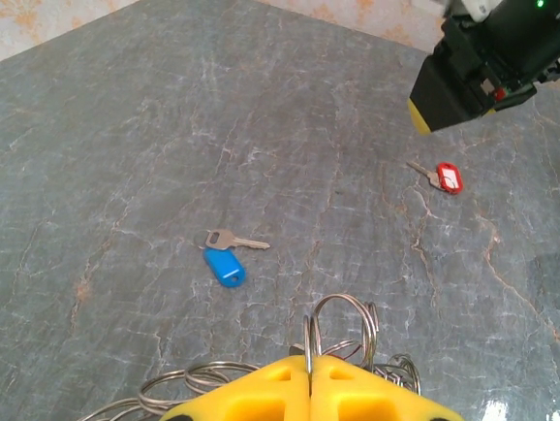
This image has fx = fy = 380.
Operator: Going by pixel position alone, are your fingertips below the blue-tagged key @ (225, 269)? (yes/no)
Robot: Yes
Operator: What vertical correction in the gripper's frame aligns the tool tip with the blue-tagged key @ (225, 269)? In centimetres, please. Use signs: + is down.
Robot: 8.7
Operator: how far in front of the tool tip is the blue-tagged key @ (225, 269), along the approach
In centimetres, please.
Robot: 19.4
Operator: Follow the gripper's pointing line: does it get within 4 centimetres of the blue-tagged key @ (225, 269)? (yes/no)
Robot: No
